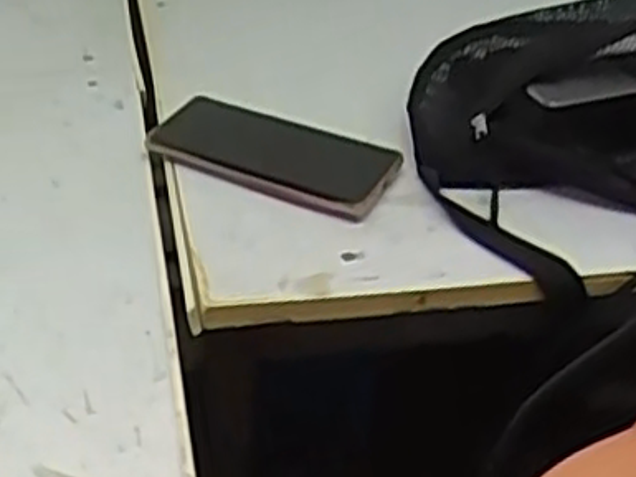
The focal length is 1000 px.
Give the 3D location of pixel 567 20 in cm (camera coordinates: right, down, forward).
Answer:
(17.6, -15.6, 73.3)

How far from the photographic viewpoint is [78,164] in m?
0.675

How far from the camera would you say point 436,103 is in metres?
0.700

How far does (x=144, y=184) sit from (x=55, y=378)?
0.666ft

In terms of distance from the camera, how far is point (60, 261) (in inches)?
23.52

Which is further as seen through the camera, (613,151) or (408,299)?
(613,151)

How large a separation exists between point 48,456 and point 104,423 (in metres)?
0.033

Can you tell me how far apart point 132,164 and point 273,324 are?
185 mm

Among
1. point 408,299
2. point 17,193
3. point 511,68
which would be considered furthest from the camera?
point 511,68

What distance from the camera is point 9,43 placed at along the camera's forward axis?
85.2 cm

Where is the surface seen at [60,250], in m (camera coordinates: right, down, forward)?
(-0.161, 0.007, 0.610)

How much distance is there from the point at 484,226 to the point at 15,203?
30.0cm

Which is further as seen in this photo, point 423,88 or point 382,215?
point 423,88

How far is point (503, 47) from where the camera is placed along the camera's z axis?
28.92 inches

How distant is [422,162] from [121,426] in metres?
0.282

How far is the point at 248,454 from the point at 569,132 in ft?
1.153

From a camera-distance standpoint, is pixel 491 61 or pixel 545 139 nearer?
pixel 545 139

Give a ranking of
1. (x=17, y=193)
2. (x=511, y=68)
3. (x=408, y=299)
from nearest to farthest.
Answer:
(x=408, y=299) → (x=17, y=193) → (x=511, y=68)

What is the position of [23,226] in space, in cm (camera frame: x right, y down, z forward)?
(-18.9, -0.7, 62.5)

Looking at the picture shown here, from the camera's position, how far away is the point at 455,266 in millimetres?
592

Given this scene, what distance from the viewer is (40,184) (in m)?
0.658

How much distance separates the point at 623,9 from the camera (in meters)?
0.729

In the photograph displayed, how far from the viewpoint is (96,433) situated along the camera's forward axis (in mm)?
483
